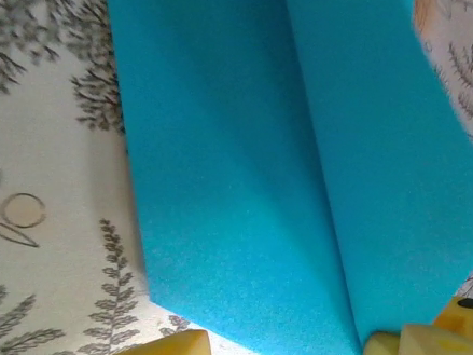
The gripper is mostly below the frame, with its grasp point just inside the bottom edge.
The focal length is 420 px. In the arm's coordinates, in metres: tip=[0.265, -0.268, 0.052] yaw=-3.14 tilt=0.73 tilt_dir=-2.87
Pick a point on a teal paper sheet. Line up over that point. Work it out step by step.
Teal paper sheet: at (245, 244)
Going straight down, the gripper lands at: (228, 293)
Gap right in the picture ≈ 0.005 m
Gap up in the picture ≈ 0.013 m
Picture right, in the arm's axes = (cos(yaw), sin(yaw)) = (cos(-3.14), sin(-3.14)) = (-1.000, -0.002)
Picture up, in the arm's axes = (-sin(yaw), cos(yaw)) = (0.002, -1.000)
Move = gap right · picture right + gap up · picture up = 0.005 · (-1.000, -0.002) + 0.013 · (0.002, -1.000) = (-0.005, -0.013) m
New position = tip + move = (0.265, -0.268) + (-0.005, -0.013) = (0.260, -0.281) m
Distance to move = √((-0.005)² + (-0.013)²) = 0.014 m
Lined up to begin with (within 0.02 m)? 0.014 < 0.02, so yes
